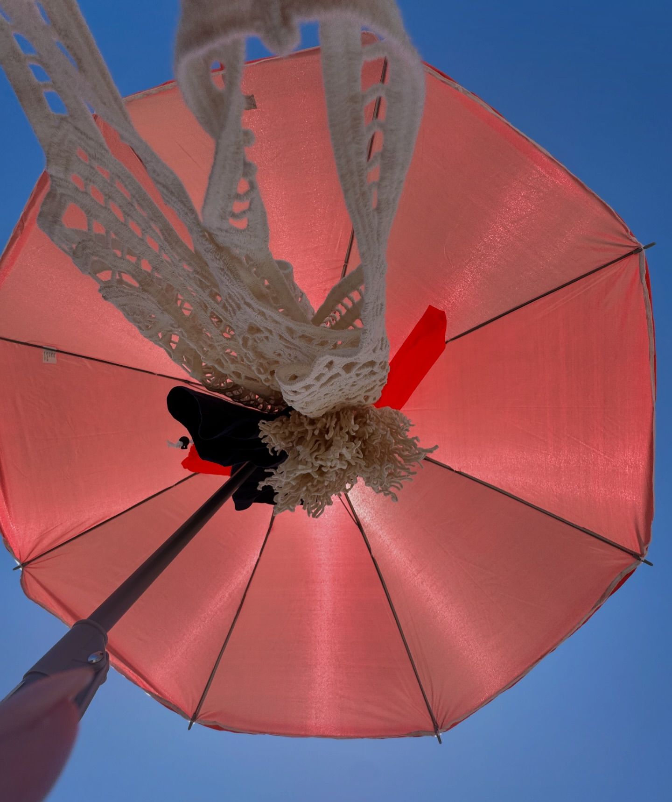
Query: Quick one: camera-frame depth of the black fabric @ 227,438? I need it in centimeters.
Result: 145.5
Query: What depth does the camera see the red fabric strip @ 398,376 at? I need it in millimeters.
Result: 1590
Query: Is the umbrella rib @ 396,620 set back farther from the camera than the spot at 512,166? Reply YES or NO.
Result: YES.
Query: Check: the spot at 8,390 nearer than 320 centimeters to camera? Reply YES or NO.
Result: YES.
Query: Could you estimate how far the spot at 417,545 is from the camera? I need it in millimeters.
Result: 1919
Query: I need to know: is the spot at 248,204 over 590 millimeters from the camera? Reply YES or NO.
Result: YES.
